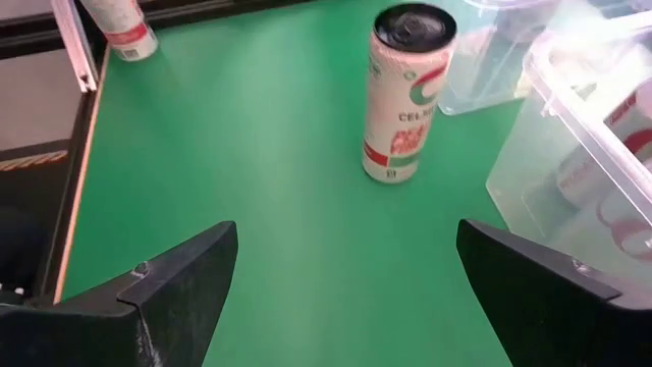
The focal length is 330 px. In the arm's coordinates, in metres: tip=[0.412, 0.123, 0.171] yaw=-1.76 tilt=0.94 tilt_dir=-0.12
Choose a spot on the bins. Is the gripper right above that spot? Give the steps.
Bins: at (485, 66)
Where the gripper would land: (355, 332)
Offset right in the image ≈ 0.135 m
Offset up in the image ≈ 0.220 m
Image right, in the arm's axes = (cos(yaw), sin(yaw)) = (cos(-1.76), sin(-1.76)) = (-0.188, -0.982)
Image up, in the arm's axes = (-sin(yaw), cos(yaw)) = (0.982, -0.188)
Move = offset right × image right + offset up × image up = 0.135 × (-0.188, -0.982) + 0.220 × (0.982, -0.188) = (0.191, -0.174) m
Target = tip + move = (0.412, 0.123) + (0.191, -0.174) = (0.603, -0.051) m
Distance to move = √(0.191² + (-0.174)²) = 0.258 m
Lined up (within 0.02 m)? 0.258 ≥ 0.02, so no
